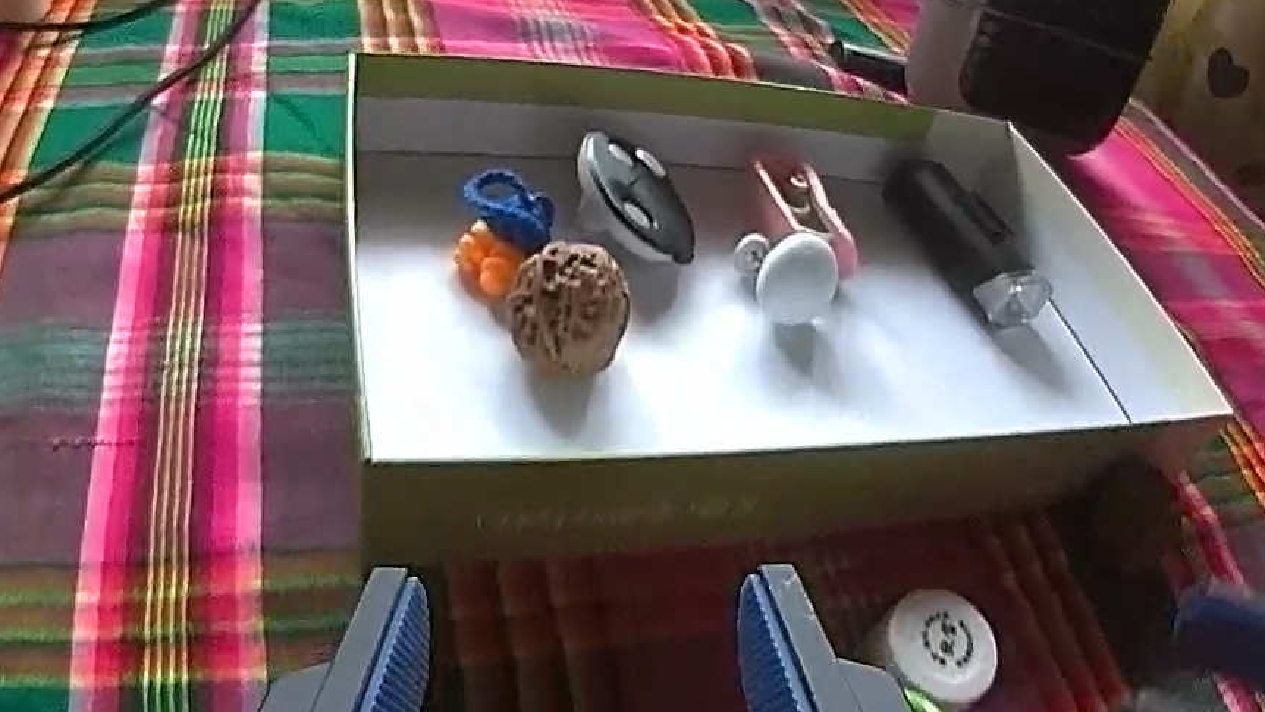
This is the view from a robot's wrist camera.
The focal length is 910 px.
Determine the physical width of the walnut-like ball.
(a) 2 in
(b) 5 in
(c) 1 in
(d) 3 in
c
Depth of the walnut-like ball from the viewer?
(a) 75 in
(b) 8 in
(c) 36 in
(d) 17 in
b
Taking depth into account, what's the distance between the walnut-like ball near (x=568, y=300) and the box near (x=715, y=452)? Give it in inches. No need to be exact.
2 in
From where this photo was taken, how far away is the box near (x=715, y=452)?
(a) 10 in
(b) 7 in
(c) 3 in
(d) 4 in
b
